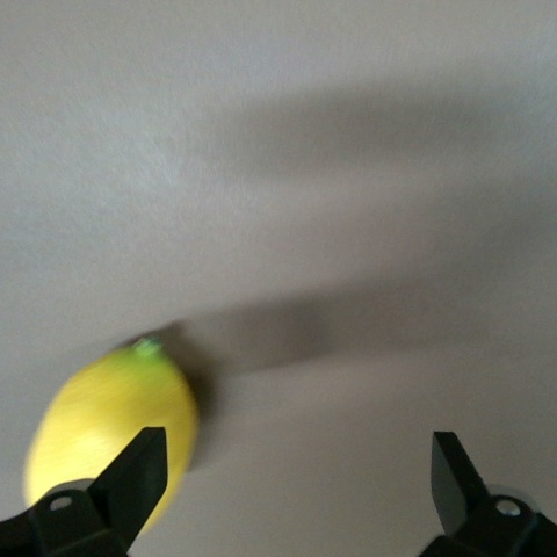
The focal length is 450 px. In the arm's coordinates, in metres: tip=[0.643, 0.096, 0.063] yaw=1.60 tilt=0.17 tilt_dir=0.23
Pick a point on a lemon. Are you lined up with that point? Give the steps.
Lemon: at (130, 391)
Spot straight below the gripper: (303, 374)
Offset right in the image: about -0.070 m
Offset up in the image: about 0.014 m, after correcting for the viewing angle (in raw pixels, the point is below the landing spot)
Image right, in the arm's axes = (cos(yaw), sin(yaw)) = (cos(1.60), sin(1.60)) = (-0.029, 1.000)
Image up, in the arm's axes = (-sin(yaw), cos(yaw)) = (-1.000, -0.029)
Move = offset right * image right + offset up * image up = -0.070 * (-0.029, 1.000) + 0.014 * (-1.000, -0.029) = (-0.012, -0.070) m
New position = tip + move = (0.643, 0.096) + (-0.012, -0.070) = (0.631, 0.026) m
Distance to move = sqrt((-0.012)^2 + (-0.070)^2) = 0.071 m
Lined up (within 0.02 m)? 0.071 >= 0.02, so no
